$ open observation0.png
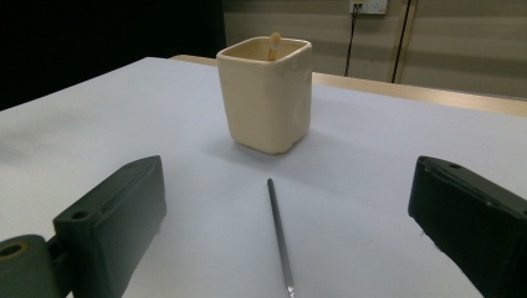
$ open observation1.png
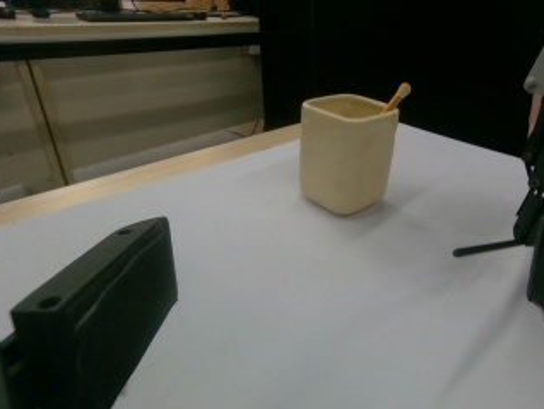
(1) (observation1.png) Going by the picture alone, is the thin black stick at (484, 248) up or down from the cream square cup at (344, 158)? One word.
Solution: down
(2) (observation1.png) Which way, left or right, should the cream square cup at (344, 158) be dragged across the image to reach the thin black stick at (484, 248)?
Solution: right
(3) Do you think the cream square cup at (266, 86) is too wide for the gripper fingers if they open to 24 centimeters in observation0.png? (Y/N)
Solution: N
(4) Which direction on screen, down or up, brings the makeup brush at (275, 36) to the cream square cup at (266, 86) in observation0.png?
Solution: down
